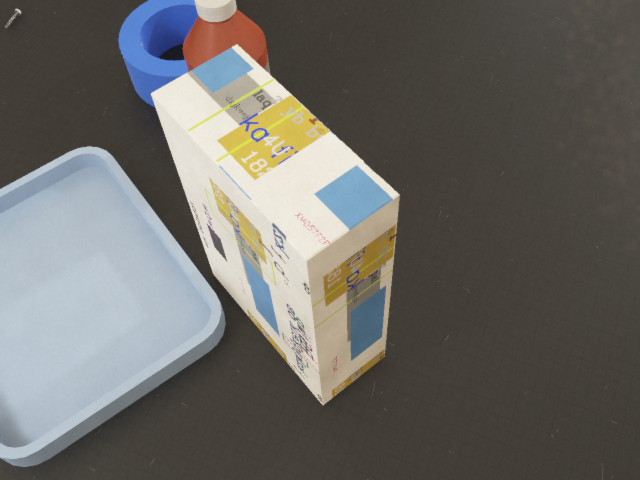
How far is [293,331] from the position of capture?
1.514ft

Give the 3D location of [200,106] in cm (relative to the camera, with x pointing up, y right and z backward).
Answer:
(7.5, -6.7, -39.9)

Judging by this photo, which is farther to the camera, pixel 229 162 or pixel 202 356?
pixel 202 356

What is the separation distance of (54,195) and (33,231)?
3.9cm

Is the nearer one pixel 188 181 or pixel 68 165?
pixel 188 181

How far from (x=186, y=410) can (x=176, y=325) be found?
0.069m

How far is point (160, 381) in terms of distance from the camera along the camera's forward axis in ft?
1.762

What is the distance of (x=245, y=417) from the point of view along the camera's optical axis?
524mm

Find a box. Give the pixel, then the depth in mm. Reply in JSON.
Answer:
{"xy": [285, 217], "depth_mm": 358}

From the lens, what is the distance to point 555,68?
0.694m

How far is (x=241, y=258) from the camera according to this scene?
0.463 metres

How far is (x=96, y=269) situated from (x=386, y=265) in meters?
0.285

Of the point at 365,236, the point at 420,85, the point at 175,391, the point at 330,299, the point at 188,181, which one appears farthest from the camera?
the point at 420,85

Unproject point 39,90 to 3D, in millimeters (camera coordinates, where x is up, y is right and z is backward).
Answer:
(148, -278, -707)

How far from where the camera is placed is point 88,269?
0.593 m

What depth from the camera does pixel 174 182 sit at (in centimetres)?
64.0

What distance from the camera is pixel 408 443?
1.671 ft

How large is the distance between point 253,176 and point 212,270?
22.3 centimetres
